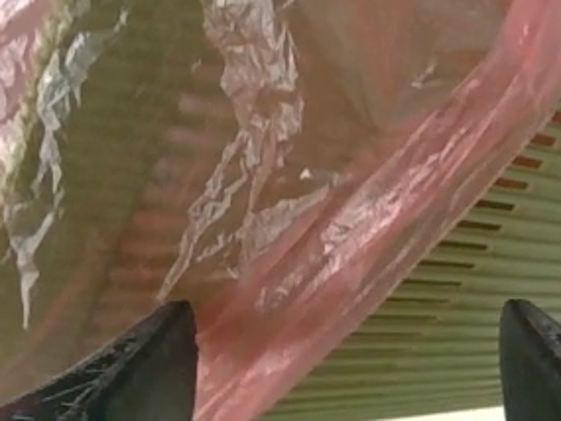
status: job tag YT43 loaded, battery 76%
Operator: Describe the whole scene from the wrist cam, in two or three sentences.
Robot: A crinkled, see-through pinkish-red plastic sheet or bag covers much of the view. Under it is a green ribbed surface with brownish-red patches between some of the ribs. Dark gripper fingertips show at the lower left and lower right edges.
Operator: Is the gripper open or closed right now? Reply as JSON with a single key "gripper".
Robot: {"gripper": "open"}
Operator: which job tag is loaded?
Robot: YT43
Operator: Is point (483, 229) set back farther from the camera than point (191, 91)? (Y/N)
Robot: Y
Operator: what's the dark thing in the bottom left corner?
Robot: It's one of the gripper's fingertips.
